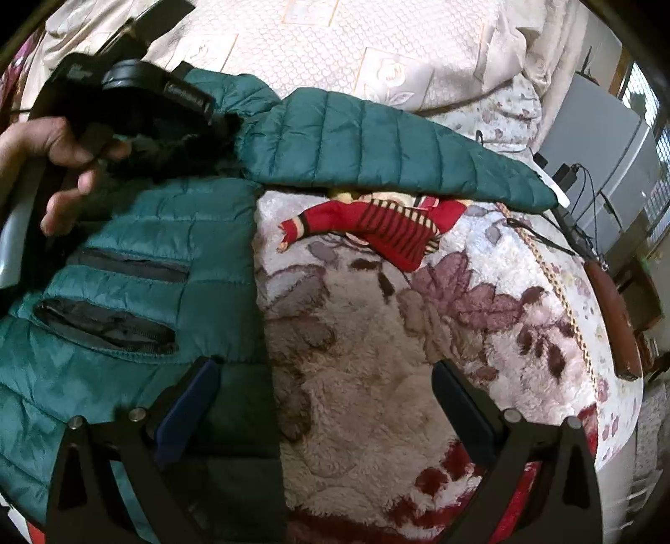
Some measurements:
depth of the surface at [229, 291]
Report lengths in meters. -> Approximately 0.134 m.
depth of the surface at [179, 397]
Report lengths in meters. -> Approximately 0.071 m.
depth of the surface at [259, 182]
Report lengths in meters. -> Approximately 0.242 m.
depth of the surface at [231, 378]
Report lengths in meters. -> Approximately 0.106 m.
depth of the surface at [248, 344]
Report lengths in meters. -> Approximately 0.122 m.
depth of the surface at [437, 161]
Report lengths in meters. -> Approximately 0.243 m.
